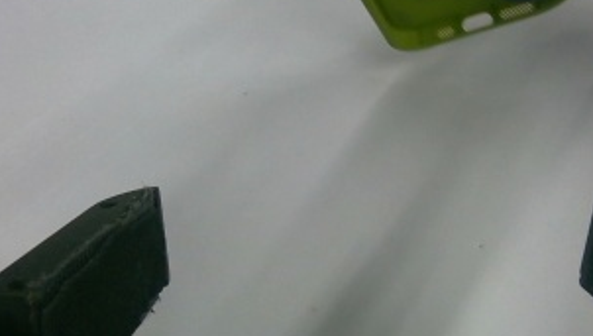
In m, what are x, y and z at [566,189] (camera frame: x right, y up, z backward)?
(0.120, -0.010, -0.177)

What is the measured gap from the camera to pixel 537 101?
0.658 feet

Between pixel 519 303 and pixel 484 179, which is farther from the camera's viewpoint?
pixel 484 179

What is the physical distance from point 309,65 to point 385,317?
123mm

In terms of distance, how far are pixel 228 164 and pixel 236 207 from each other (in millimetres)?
21

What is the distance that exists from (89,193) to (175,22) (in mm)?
100

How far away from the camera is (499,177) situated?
18.1 cm

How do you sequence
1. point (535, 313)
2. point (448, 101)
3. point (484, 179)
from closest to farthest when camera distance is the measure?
point (535, 313), point (484, 179), point (448, 101)

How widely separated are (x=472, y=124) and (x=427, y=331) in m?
0.098

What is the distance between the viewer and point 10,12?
231 millimetres

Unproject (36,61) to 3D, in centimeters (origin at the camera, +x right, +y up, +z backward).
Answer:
(-12.4, 5.1, -21.5)

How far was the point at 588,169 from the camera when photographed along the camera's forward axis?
18.2 cm

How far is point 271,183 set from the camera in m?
0.181

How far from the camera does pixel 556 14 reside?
0.754 feet

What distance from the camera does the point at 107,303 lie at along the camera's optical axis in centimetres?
7.1

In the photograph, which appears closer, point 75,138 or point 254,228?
point 254,228

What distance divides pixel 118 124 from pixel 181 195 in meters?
0.047

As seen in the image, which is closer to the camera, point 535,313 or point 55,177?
point 535,313

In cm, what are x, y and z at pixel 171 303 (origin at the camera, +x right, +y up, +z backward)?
(-4.5, -4.9, -15.8)

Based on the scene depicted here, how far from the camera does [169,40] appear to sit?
22.1cm

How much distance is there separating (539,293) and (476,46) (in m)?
0.129

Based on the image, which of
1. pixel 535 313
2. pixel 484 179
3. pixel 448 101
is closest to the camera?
pixel 535 313

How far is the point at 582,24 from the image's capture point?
0.743ft
